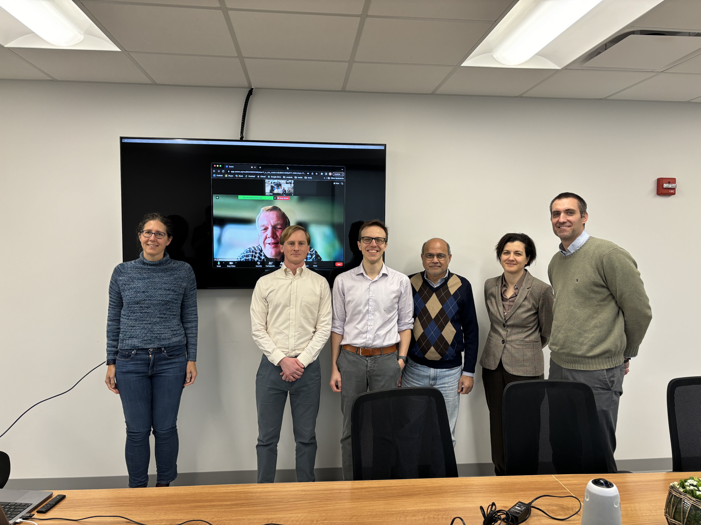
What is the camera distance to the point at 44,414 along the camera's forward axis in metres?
2.95

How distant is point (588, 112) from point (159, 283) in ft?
11.3

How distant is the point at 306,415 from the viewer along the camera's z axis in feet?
8.71

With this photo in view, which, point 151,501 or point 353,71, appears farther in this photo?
point 353,71

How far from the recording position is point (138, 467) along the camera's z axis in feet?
8.44

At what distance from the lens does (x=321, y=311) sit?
8.86 ft

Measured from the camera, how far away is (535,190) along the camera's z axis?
129 inches

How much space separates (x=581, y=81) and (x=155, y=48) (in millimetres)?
2806

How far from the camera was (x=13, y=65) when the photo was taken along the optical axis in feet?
8.68

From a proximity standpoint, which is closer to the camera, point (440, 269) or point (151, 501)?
point (151, 501)

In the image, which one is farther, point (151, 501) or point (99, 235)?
point (99, 235)

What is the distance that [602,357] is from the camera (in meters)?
2.30

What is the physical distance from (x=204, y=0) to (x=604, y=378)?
2855 mm

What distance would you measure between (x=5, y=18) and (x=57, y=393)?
2.37 m

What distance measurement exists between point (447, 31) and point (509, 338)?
1.92m

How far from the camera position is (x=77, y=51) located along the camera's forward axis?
246 centimetres

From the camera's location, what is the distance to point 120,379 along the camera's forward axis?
8.28 ft

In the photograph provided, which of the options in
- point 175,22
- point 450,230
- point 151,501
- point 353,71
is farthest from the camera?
point 450,230

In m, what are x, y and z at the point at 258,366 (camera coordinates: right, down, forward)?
(-0.69, 0.78, 3.11)

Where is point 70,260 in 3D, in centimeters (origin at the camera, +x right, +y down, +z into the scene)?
(-200, -2, 296)

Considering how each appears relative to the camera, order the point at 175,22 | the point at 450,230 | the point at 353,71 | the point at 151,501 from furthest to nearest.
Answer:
the point at 450,230, the point at 353,71, the point at 175,22, the point at 151,501

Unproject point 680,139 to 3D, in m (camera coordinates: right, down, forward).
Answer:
(2.69, -1.01, 3.37)

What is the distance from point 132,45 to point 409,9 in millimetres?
1585
